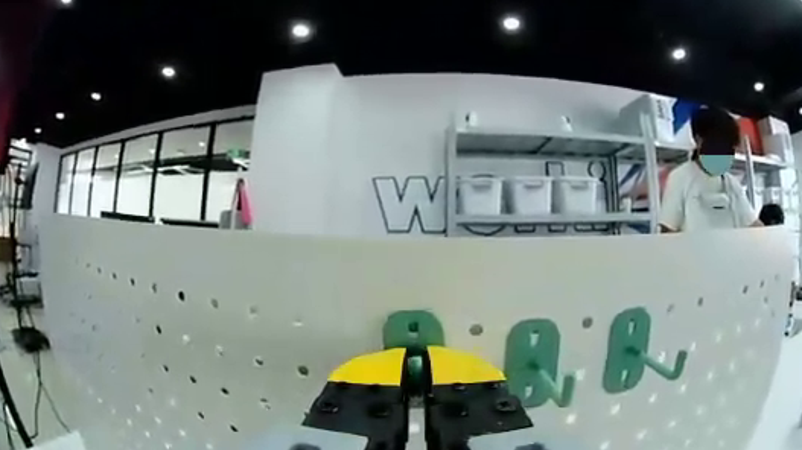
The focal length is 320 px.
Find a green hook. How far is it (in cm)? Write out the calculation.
Position in the image: (414, 341)
Endpoints: (382, 328), (442, 328)
Apparent span = 442 − 382 = 60 px
Real span ≈ 2.4 cm
Distance from the camera = focal length × real span ÷ apparent span = 320 × 2.4 ÷ 60 = 12.8 cm
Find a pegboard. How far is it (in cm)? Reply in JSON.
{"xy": [200, 341], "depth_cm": 13.2}
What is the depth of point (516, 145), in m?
2.26
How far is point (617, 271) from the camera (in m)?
0.12
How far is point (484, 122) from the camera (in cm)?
257.5
